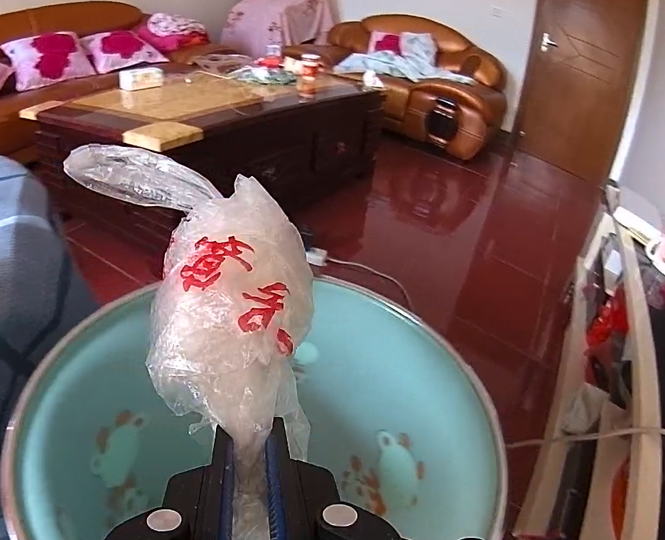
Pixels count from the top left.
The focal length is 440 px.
Roughly how far is the teal enamel basin seen at x=434, y=371 from the red floor seen at x=484, y=243 in the actual scene?
=> 5.3 feet
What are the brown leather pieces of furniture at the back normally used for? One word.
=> Sitting
Between pixel x=191, y=67 and the coffee table seen at x=221, y=122, how far is it?
=> Just about 3.1 feet.
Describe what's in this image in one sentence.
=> A gripper holds a crumpled clear plastic bag with red lettering over a teal basin, in a living room with brown leather sofas, a coffee table and a shiny red floor.
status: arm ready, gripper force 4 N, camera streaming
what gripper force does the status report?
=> 4 N
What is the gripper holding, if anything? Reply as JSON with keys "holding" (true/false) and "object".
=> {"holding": true, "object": "crumpled plastic bag with red lettering"}
